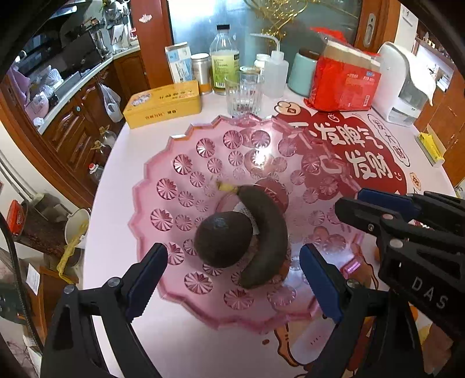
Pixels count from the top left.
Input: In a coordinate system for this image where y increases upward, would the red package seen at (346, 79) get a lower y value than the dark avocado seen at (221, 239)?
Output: No
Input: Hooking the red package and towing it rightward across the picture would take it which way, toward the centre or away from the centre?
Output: Away from the centre
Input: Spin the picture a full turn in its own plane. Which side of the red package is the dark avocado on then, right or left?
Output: Left
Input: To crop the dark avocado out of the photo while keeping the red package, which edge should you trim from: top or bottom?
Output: Bottom
